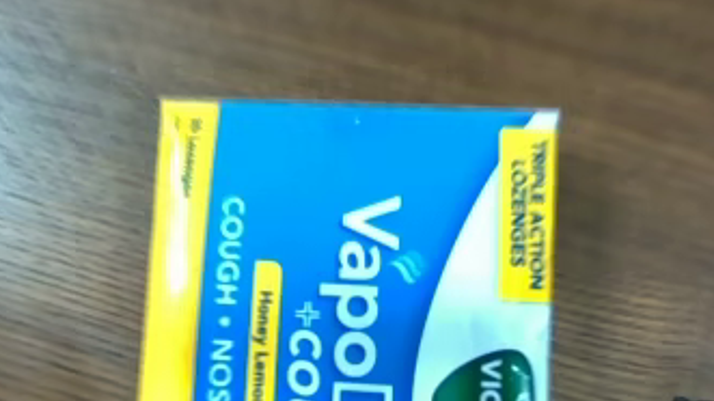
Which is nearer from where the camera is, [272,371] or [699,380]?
[272,371]

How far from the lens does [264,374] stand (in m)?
0.132

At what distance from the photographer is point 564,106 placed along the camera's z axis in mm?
167

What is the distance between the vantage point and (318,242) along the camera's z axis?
5.34 inches

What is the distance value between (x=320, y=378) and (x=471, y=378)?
2.8 cm

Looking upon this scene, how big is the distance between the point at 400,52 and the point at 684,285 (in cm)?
8.5

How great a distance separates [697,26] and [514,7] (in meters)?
0.044

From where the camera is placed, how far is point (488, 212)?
0.445 feet

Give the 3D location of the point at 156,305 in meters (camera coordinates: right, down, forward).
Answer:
(-0.039, 0.020, 0.137)

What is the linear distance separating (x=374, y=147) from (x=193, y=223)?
0.127ft

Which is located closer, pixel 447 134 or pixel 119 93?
pixel 447 134

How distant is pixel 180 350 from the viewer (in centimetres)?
13.5

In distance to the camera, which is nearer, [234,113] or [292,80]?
[234,113]

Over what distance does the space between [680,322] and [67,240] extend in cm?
14.3

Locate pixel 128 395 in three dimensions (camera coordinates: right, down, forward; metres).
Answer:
(-0.052, 0.045, 0.161)

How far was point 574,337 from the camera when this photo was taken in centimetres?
16.0

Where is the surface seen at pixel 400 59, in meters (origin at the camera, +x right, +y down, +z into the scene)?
(0.010, -0.034, 0.169)

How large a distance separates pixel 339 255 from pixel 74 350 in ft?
0.237

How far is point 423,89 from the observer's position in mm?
168

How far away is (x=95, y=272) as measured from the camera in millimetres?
165

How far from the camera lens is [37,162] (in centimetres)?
16.9
